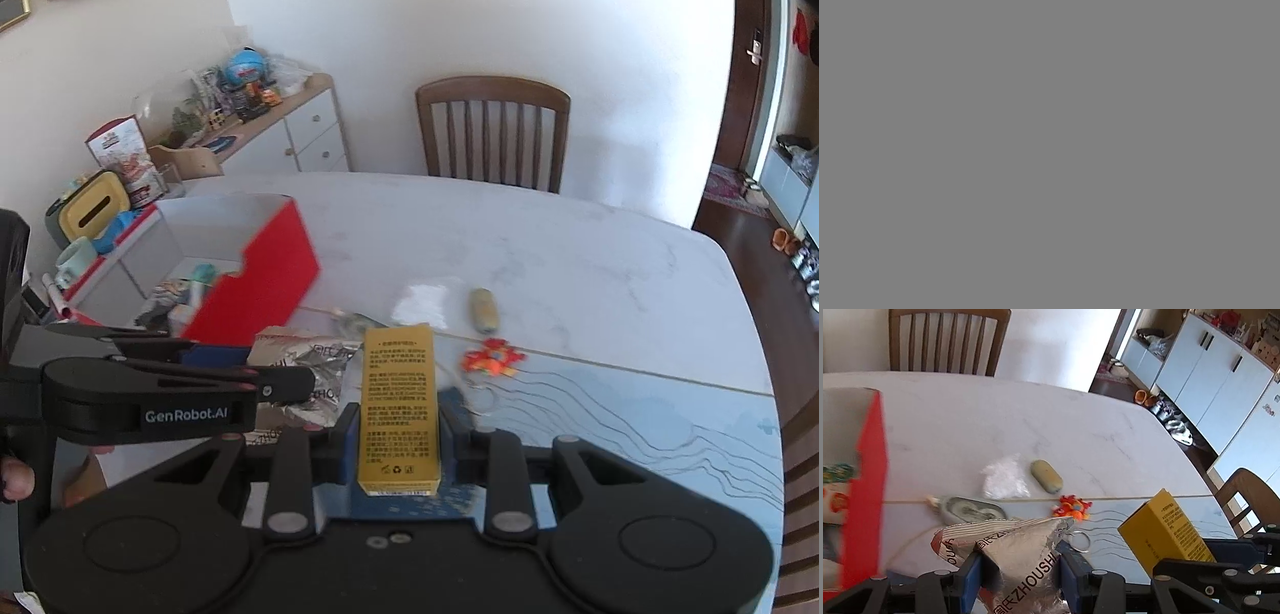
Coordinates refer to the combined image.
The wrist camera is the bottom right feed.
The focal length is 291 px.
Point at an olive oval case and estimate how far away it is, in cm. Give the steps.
Pixel: (1046, 476)
Endpoints: (1033, 461), (1059, 491)
Size in pixels = √((1059 − 1033)² + (491 − 461)²) = 40 px
True size ≈ 5.3 cm
Depth = focal length × true size / size in pixels = 291 × 5.3 / 40 = 38.6 cm
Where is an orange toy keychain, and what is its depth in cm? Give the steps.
Pixel: (1071, 507)
Endpoints: (1058, 505), (1087, 510)
Size in pixels = √((1087 − 1058)² + (510 − 505)²) = 29 px
True size ≈ 3.7 cm
Depth = focal length × true size / size in pixels = 291 × 3.7 / 29 = 37.1 cm
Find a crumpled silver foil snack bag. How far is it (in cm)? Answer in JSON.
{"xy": [1019, 561], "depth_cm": 14.2}
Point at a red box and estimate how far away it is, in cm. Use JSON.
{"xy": [868, 483], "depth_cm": 23.1}
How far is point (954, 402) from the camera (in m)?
0.455
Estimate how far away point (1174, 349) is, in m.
2.090
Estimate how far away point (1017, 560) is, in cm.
14.2
